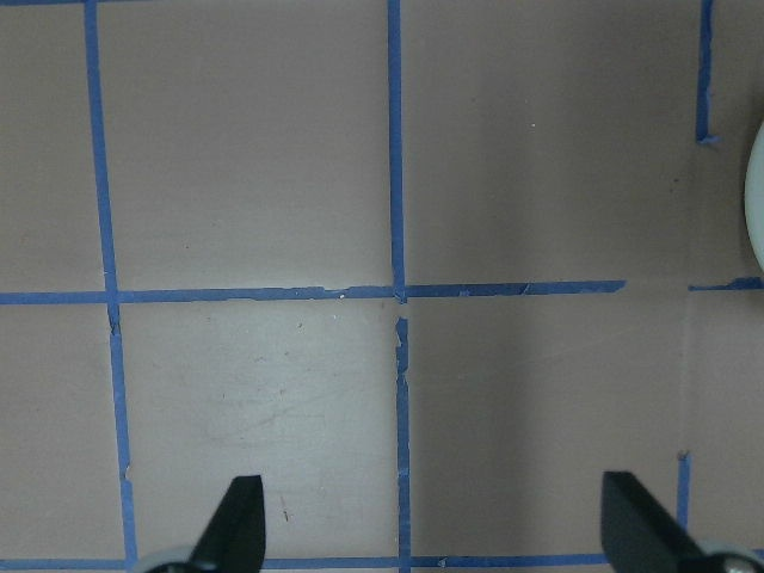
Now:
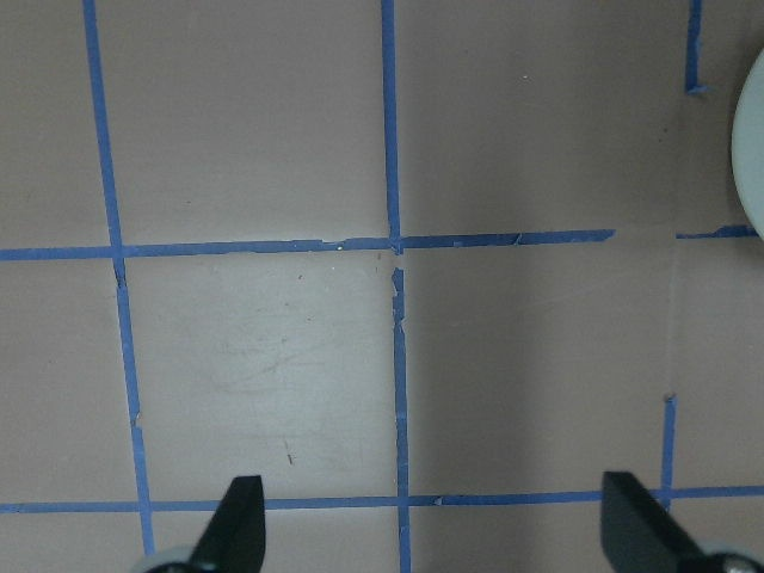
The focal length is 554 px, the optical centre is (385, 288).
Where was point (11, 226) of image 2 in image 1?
[3, 269]
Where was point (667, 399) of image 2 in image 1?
[681, 456]
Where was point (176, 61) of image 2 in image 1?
[178, 105]
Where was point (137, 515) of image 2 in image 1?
[124, 571]
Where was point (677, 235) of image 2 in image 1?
[689, 287]
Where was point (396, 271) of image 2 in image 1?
[400, 321]
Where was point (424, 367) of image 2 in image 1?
[428, 420]
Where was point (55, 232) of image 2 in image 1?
[49, 276]
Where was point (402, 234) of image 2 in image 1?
[407, 283]
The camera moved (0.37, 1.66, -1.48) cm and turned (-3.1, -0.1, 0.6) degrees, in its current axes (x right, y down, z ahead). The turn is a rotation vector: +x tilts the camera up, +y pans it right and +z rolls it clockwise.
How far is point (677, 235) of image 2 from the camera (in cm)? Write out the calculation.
In image 1: (689, 287)
Lens distortion: small
Corrected for the turn = (689, 287) rotated by (3.1, 0.1, -0.6) degrees = (691, 254)
Parallax in y = 254 - 235 = 19 px
Pixels from centre = 254 - 288 = -34 px
Depth = (focal length * move down - pixels from centre * move ahead) / parallax = (554 * 1.66 - (-34) * (-1.48)) / 19 = (919.64 - 50.32) / 19 = 869.32 / 19 = 45.8 cm
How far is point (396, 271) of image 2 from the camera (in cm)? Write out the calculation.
In image 1: (400, 321)
Lens distortion: small
Corrected for the turn = (400, 321) rotated by (3.1, 0.1, -0.6) degrees = (401, 291)
Parallax in y = 291 - 271 = 20 px
Pixels from centre = 291 - 288 = 3 px
Depth = (focal length * move down - pixels from centre * move ahead) / parallax = (554 * 1.66 - 3 * (-1.48)) / 20 = (919.64 - (-4.44)) / 20 = 924.08 / 20 = 46.2 cm
